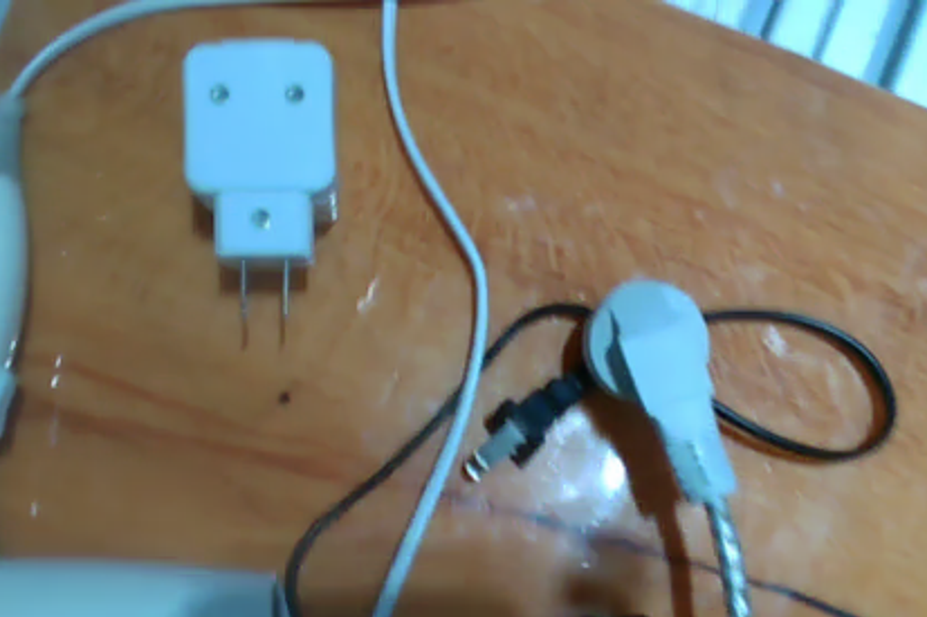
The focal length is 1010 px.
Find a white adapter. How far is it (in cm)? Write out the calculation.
Location: (261, 167)
Opposite edges: (187, 177), (335, 177)
Span in pixels = 335 - 187 = 148 px
Physical span ≈ 4.3 cm
Depth = focal length × physical span / span in pixels = 1010 × 4.3 / 148 = 29.3 cm
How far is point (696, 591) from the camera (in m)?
0.324
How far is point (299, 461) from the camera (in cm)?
32.9
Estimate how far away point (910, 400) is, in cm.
33.2
